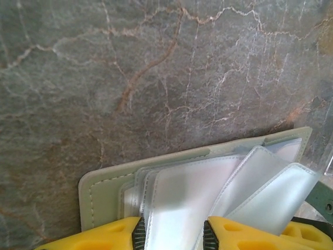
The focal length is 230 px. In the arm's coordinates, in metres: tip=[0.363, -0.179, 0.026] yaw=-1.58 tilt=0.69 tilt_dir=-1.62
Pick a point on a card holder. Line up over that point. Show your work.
Card holder: pixel (103, 196)
Where the gripper would land: (162, 216)
Error right in the picture ≈ -0.021 m
Error up in the picture ≈ 0.019 m
Picture right, in the arm's axes = (cos(yaw), sin(yaw)) = (cos(-1.58), sin(-1.58)) = (-0.009, -1.000)
Picture up, in the arm's axes = (-sin(yaw), cos(yaw)) = (1.000, -0.009)
Move = error right * picture right + error up * picture up = -0.021 * (-0.009, -1.000) + 0.019 * (1.000, -0.009) = (0.019, 0.021) m
New position = tip + move = (0.363, -0.179) + (0.019, 0.021) = (0.382, -0.158) m
Distance to move = sqrt(0.019^2 + 0.021^2) = 0.028 m
Lined up before the move (within 0.02 m)? 0.028 >= 0.02, so no
